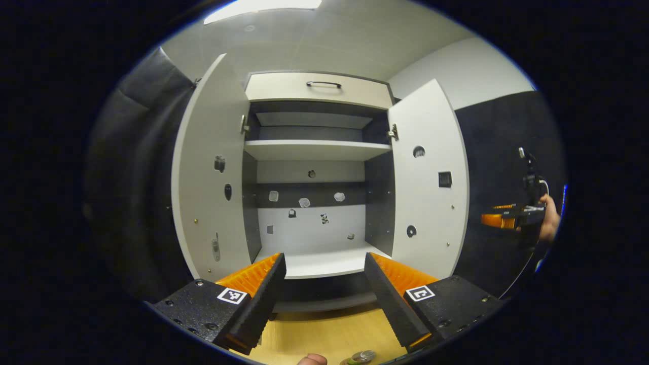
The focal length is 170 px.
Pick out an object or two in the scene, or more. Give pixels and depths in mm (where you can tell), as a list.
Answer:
- open cabinet (316, 152): 540 mm
- wooden table (324, 334)
- dark handle (323, 83): 432 mm
- back panel (309, 222): 674 mm

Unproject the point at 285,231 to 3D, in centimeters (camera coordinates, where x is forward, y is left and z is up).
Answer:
(64.9, 16.5, -22.3)

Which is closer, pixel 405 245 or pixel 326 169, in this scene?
pixel 405 245

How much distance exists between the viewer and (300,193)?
0.669 m

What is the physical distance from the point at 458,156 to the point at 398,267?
28.4cm

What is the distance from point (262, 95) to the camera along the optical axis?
1.288 feet

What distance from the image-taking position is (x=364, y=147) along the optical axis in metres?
0.490

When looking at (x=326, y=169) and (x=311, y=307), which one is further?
(x=326, y=169)

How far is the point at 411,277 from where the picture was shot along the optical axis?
86 mm

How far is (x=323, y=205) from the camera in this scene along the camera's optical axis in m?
0.689

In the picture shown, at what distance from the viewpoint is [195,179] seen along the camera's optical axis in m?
0.171

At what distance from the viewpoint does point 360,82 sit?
46.3cm

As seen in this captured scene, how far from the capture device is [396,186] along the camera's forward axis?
0.465m

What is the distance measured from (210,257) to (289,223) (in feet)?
1.570

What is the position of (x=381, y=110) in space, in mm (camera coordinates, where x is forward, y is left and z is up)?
(485, -200, 294)

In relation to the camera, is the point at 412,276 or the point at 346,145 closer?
the point at 412,276

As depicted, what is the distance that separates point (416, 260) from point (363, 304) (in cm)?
30.3

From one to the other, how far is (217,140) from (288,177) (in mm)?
433
